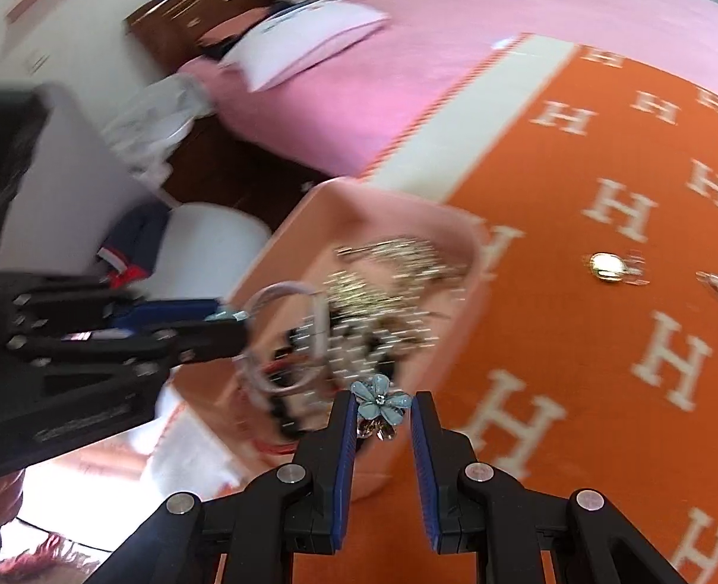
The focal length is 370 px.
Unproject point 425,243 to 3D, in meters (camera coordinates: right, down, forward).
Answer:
(0.039, -0.029, 0.213)

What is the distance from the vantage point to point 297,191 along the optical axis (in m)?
1.306

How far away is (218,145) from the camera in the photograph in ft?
4.252

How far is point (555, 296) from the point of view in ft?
0.623

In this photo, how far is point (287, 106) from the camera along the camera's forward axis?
2.633 ft

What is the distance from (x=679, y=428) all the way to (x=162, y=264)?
74.3 cm

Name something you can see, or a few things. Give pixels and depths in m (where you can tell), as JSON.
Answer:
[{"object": "orange blanket", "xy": [633, 442], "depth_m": 0.137}, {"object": "matching blue flower", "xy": [380, 404]}]

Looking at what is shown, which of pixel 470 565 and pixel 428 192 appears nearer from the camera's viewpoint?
pixel 470 565

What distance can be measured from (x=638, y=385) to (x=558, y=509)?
0.447 feet

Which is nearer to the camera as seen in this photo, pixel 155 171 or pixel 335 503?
pixel 335 503

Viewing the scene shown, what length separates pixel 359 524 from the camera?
0.522 ft

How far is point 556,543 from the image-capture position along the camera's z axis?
2.32 inches

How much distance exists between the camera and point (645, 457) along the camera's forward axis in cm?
13.0

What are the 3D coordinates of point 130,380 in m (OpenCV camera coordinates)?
(-0.063, 0.023, 0.084)

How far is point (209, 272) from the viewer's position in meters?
0.551

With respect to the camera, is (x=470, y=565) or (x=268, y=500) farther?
(x=470, y=565)

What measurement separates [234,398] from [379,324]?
4.02 inches

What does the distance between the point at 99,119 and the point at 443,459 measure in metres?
2.138
